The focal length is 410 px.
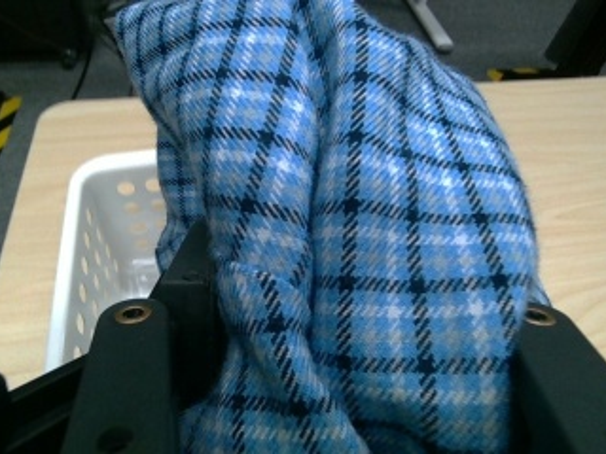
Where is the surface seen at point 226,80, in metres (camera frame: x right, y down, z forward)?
(-0.012, -0.023, 0.063)

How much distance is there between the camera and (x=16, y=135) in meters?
1.162

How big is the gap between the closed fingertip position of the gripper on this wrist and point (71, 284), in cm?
10.5

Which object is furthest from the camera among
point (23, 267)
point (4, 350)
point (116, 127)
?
point (116, 127)

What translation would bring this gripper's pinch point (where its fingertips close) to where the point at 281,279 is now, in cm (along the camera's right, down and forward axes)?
(-0.6, 0.1, -5.2)

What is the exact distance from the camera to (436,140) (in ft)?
0.216

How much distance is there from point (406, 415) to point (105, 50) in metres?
1.787

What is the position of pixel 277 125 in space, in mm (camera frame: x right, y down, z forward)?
(-4, -15, 62)

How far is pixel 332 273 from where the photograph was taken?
63 mm

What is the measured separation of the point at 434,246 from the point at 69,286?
146mm

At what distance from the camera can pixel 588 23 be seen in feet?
4.032

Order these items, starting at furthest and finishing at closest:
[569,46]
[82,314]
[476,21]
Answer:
[476,21] > [569,46] > [82,314]

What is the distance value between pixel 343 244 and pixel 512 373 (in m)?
0.033

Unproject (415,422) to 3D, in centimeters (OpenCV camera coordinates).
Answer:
(1.7, 2.9, 6.2)

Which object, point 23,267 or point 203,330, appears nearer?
point 203,330

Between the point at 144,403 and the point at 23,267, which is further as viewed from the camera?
the point at 23,267

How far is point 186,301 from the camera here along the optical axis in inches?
2.81

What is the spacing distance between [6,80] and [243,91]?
1.671 m

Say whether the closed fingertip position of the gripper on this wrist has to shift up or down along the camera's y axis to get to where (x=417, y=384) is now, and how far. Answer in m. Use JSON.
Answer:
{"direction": "down", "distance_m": 0.017}

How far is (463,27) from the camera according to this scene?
1861 millimetres

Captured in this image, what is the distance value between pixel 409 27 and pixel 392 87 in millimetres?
1994

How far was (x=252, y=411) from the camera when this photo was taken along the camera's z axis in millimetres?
63

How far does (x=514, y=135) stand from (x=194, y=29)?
0.367 m

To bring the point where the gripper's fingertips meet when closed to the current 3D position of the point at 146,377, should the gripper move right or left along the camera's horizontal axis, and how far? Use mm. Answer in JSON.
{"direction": "left", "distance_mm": 24}

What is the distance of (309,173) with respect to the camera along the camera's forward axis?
63mm

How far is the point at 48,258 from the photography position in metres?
0.241

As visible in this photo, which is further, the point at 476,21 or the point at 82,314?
the point at 476,21
